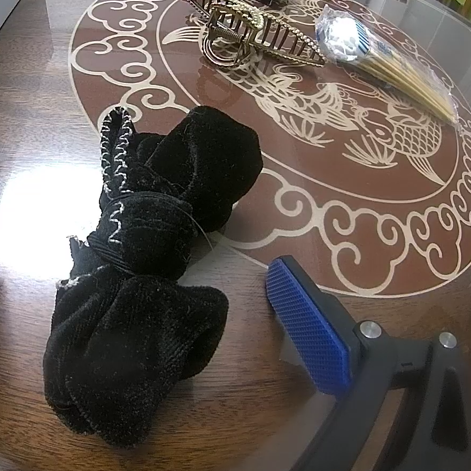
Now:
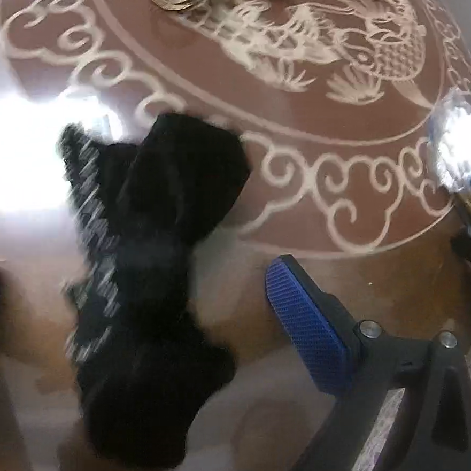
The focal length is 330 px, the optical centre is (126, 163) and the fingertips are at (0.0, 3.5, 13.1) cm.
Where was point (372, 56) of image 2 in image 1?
[389, 133]
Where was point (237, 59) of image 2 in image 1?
[266, 112]
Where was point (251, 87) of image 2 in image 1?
[275, 135]
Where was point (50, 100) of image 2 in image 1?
[101, 108]
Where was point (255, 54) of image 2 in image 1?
[282, 112]
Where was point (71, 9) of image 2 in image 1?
[135, 50]
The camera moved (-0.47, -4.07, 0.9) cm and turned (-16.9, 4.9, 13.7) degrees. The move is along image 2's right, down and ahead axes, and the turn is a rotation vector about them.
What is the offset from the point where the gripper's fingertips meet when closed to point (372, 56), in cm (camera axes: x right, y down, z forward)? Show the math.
Same point in image 1: (389, 133)
Lens distortion: large, but it has little effect on this depth
With the camera's turn undone = (389, 133) rotated by (16.9, -4.9, -13.7) degrees = (343, -28)
Disparity in y = -28 - 56 = -84 px
Pixels from centre = -28 - 163 = -191 px
Depth = (focal length × move down - pixels from centre × move ahead) / disparity = (330 × (-4.07) - (-191) × 0.9) / (-84) = (-1343.1 - (-171.9)) / (-84) = -1171.2 / (-84) = 13.9 cm
Right of the camera ≈ 13.7 cm
Down from the camera ≈ -6.0 cm
From the fingertips = (right, down, depth) - fingertips = (13.7, -6.0, 13.9) - (0.0, 3.5, 13.1) = (13.7, -9.5, 0.8) cm
Would closing now pinch that exact spot? no
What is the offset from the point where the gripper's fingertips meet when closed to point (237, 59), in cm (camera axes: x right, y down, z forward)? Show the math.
Same point in image 1: (266, 112)
Lens distortion: large, but it has little effect on this depth
With the camera's turn undone = (266, 112) rotated by (16.9, -4.9, -13.7) degrees = (218, -24)
Disparity in y = -24 - 59 = -83 px
Pixels from centre = -24 - 163 = -187 px
Depth = (focal length × move down - pixels from centre × move ahead) / disparity = (330 × (-4.07) - (-187) × 0.9) / (-83) = (-1343.1 - (-168.3)) / (-83) = -1174.8 / (-83) = 14.2 cm
Right of the camera ≈ 5.1 cm
Down from the camera ≈ -4.8 cm
From the fingertips = (right, down, depth) - fingertips = (5.1, -4.8, 14.2) - (0.0, 3.5, 13.1) = (5.1, -8.3, 1.1) cm
Would closing now pinch that exact spot? no
